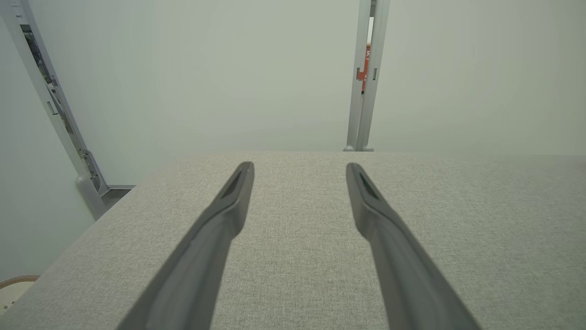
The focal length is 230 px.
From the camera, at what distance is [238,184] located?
90 millimetres

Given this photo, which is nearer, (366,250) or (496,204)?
(366,250)

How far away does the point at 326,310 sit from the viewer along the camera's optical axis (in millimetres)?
196

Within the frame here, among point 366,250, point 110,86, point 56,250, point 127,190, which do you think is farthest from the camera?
point 127,190

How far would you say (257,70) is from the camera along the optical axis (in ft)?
2.26

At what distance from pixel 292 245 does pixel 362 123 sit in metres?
0.60

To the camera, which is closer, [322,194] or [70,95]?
[322,194]

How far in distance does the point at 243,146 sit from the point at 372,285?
671 millimetres

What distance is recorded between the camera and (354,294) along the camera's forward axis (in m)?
0.21

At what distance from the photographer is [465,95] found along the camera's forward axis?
0.70 m

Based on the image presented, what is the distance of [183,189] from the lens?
0.37 metres

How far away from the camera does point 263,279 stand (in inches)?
8.78

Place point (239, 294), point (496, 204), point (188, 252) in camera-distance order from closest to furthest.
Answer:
1. point (188, 252)
2. point (239, 294)
3. point (496, 204)

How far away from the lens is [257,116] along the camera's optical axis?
0.76 metres

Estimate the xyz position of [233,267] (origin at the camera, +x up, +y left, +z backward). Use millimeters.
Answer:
(-117, 63, -236)

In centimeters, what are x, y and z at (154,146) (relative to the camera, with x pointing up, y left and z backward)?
(3.9, 51.0, -81.8)

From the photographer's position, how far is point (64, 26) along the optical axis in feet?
2.05

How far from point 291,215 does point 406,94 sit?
0.61m

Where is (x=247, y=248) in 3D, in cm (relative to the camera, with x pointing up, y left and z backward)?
(-10.5, 5.3, -25.6)

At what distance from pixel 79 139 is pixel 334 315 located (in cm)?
106.1

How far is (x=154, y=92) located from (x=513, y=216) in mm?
914

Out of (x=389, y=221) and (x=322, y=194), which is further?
(x=322, y=194)

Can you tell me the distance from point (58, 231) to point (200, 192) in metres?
0.56
